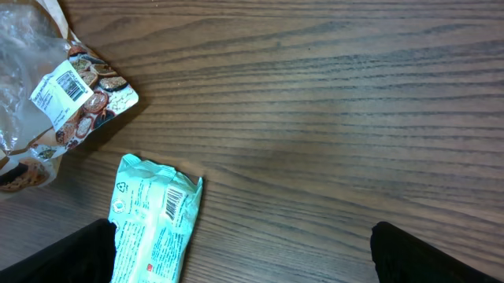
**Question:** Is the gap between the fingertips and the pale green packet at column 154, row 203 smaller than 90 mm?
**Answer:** no

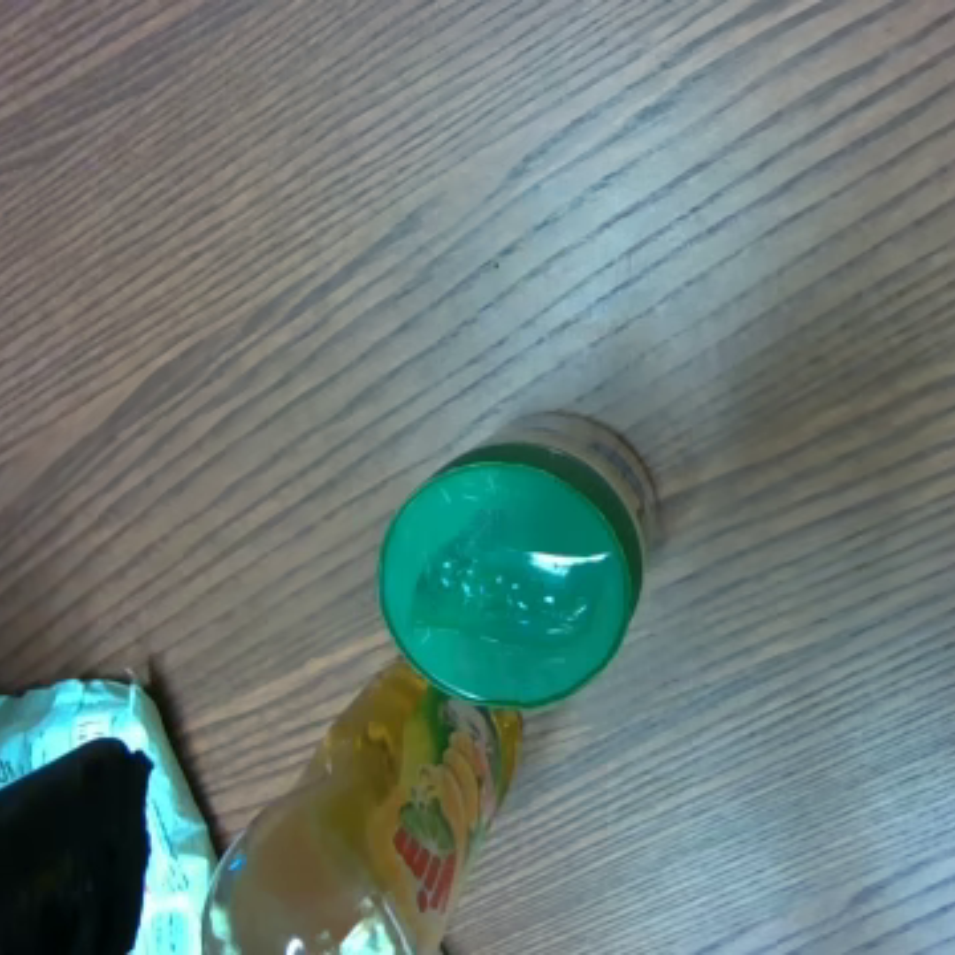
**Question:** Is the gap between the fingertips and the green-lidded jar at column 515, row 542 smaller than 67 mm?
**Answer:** no

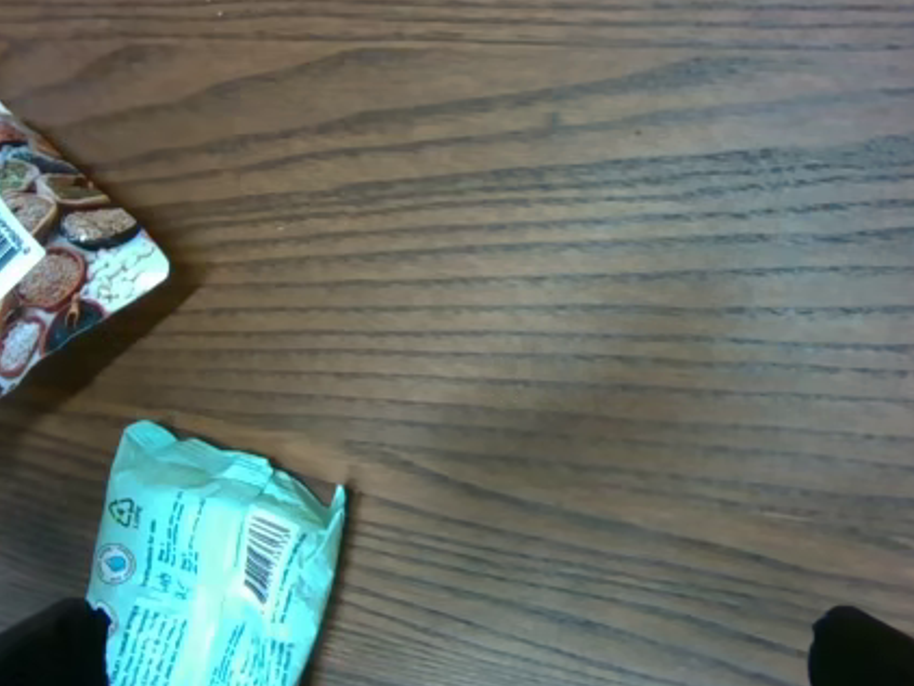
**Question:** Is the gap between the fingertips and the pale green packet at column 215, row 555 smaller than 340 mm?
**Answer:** yes

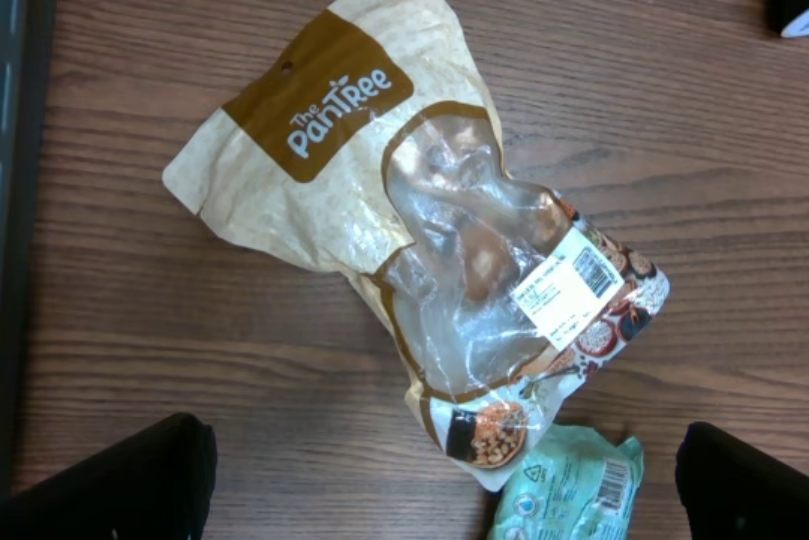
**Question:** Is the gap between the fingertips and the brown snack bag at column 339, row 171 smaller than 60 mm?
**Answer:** no

